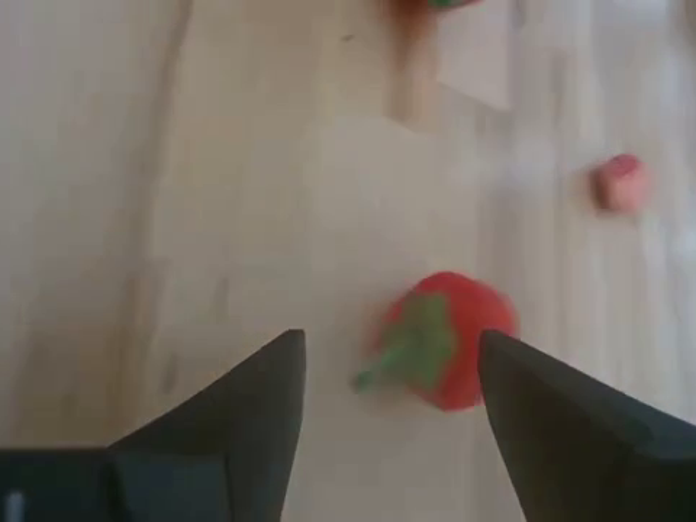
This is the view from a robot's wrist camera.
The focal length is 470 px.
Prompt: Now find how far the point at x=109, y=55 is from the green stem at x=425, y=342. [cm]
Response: 11.5 centimeters

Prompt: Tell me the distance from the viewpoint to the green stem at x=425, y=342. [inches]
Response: 5.3 inches

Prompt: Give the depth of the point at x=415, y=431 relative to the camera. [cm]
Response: 14.8 centimeters

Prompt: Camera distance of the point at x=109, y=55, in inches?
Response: 4.9 inches

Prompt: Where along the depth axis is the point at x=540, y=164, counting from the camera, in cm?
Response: 20.9 centimeters

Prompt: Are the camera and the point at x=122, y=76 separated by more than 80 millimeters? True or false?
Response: True

